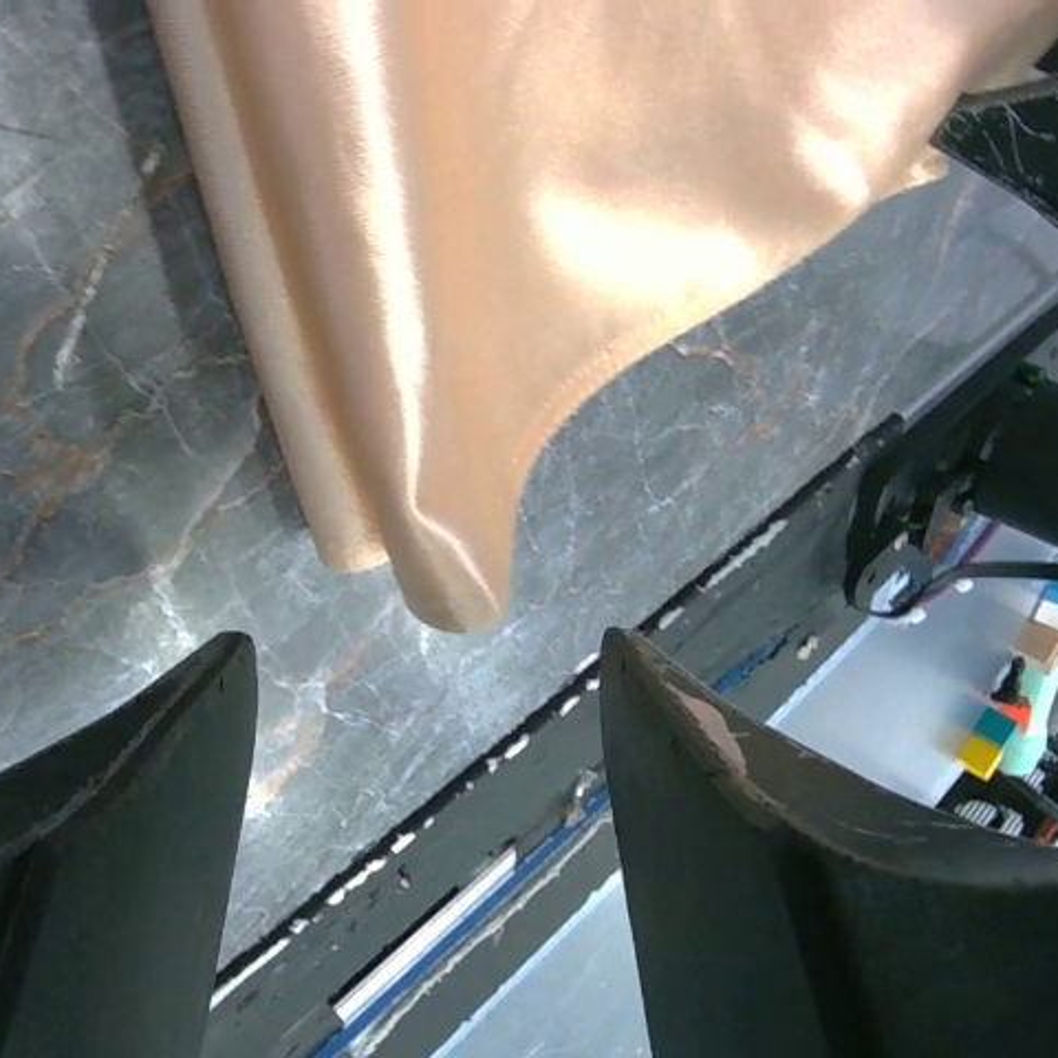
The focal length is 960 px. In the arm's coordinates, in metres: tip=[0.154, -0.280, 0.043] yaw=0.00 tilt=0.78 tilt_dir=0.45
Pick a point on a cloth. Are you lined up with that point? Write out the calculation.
Cloth: pixel (514, 177)
Going straight down, the gripper lands at: (291, 555)
Offset right in the image ≈ 0.047 m
Offset up in the image ≈ 0.059 m
Image right, in the arm's axes = (cos(yaw), sin(yaw)) = (cos(0.00), sin(0.00)) = (1.000, 0.000)
Image up, in the arm's axes = (-sin(yaw), cos(yaw)) = (0.000, 1.000)
Move = offset right · image right + offset up · image up = 0.047 · (1.000, 0.000) + 0.059 · (0.000, 1.000) = (0.047, 0.059) m
New position = tip + move = (0.154, -0.280) + (0.047, 0.059) = (0.201, -0.221) m
Length of the move = √(0.047² + 0.059²) = 0.075 m
Lined up (within 0.02 m)? 0.075 ≥ 0.02, so no
